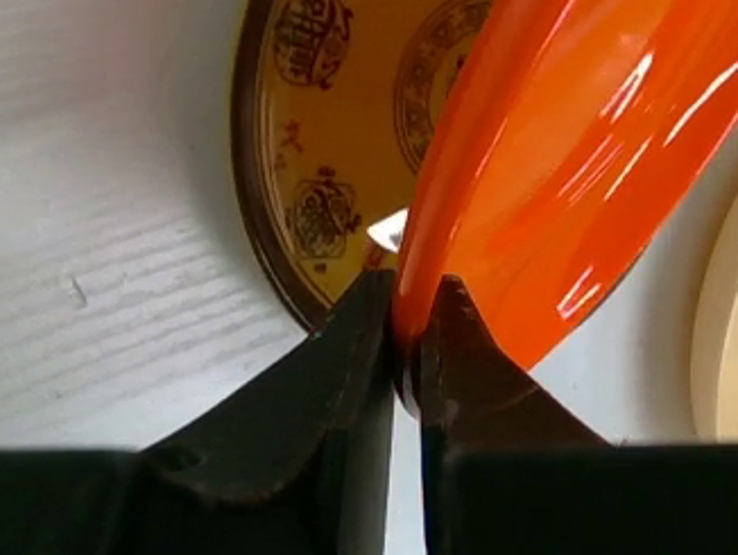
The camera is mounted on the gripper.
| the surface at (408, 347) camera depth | 126 mm |
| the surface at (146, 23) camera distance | 177 mm |
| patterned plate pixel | (333, 23) |
